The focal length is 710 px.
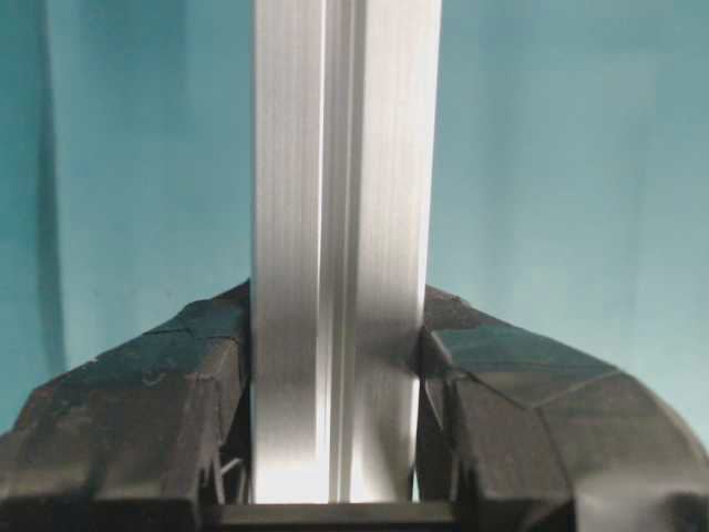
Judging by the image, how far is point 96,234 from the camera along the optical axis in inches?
15.77

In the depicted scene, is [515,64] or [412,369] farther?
[515,64]

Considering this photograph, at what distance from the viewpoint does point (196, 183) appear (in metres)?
0.392

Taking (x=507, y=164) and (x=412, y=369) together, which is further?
(x=507, y=164)

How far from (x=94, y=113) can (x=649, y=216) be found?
1.028 ft

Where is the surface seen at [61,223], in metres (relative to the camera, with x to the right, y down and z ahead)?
(-0.158, -0.022, 0.398)

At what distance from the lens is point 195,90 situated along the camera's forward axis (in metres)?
0.383

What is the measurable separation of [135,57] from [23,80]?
0.202 feet

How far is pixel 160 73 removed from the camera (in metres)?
0.385

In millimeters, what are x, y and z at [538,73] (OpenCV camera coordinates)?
(107, -102, 382)

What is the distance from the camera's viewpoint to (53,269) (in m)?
0.403

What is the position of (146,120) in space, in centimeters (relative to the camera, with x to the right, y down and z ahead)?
(-10.8, -7.8, 38.9)

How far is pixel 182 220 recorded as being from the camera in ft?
1.301

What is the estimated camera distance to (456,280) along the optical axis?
398 millimetres

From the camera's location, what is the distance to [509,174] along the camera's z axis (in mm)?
390

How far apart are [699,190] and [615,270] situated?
0.063 meters

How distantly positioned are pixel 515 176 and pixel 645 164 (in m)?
0.071

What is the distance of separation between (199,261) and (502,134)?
0.182m

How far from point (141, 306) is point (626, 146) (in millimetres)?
286

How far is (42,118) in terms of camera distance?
0.385 metres
